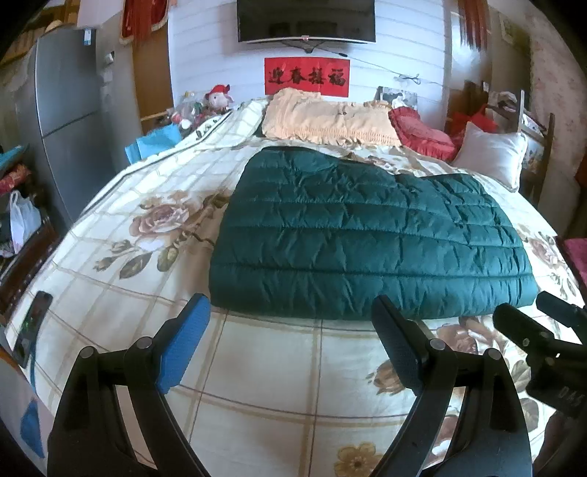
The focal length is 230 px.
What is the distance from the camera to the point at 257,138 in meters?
0.952

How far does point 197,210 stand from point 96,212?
327mm

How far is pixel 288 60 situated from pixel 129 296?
1.348 metres

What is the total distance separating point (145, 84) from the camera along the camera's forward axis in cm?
106.5

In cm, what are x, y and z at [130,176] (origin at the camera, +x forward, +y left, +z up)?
(54.0, 48.2, 19.2)

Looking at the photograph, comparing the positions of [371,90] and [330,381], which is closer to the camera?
[330,381]

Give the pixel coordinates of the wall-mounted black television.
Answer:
(306,20)

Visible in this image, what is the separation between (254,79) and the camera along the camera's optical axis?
42.37 inches

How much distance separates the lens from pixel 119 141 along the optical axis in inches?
52.55

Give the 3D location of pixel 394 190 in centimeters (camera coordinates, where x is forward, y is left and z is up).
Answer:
(25.2, -12.8, 6.1)

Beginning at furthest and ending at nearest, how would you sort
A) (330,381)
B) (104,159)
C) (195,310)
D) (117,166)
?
(117,166) → (104,159) → (330,381) → (195,310)

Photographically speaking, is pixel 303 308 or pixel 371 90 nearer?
pixel 303 308

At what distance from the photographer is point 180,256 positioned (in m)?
0.313

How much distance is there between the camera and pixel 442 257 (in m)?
0.192

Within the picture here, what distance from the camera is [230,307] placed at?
0.226 metres

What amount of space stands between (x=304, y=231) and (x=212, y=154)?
61.6 cm

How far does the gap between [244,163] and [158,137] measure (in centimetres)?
59.7

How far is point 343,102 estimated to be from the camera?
1.073m
